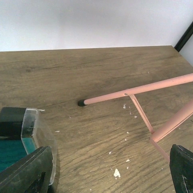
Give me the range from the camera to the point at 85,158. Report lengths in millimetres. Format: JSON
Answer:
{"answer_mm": 356}
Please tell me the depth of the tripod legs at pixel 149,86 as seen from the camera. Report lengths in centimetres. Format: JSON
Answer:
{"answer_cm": 28.5}
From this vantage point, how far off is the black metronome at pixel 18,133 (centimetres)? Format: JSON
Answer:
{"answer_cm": 16.1}
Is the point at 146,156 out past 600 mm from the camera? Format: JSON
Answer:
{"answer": false}
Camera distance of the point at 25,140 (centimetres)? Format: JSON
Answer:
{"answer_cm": 16.5}
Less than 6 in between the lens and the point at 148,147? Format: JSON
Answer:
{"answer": false}
